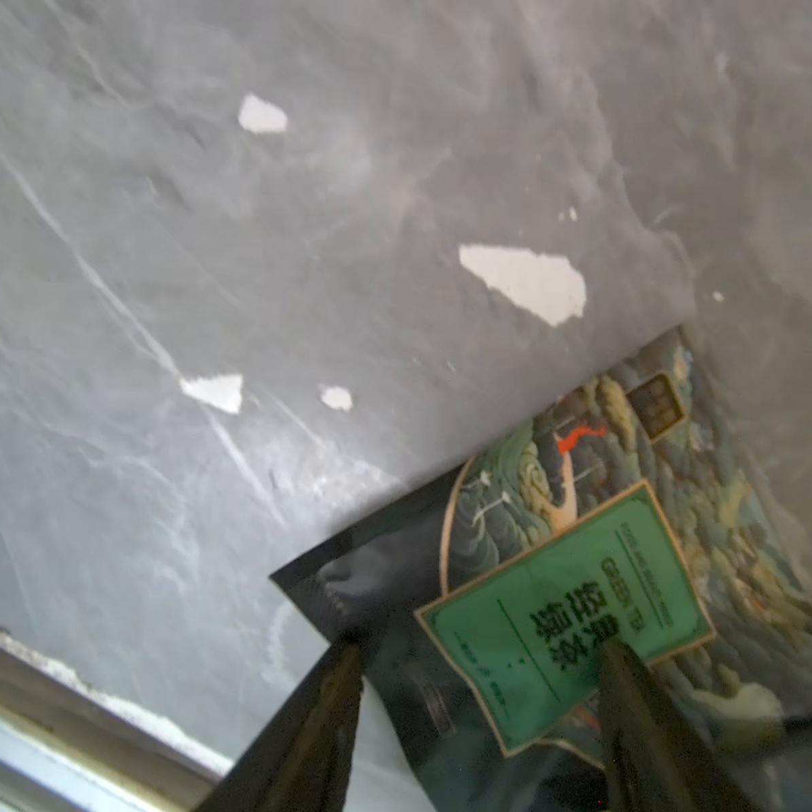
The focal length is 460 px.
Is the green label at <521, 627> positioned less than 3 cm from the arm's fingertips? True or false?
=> true
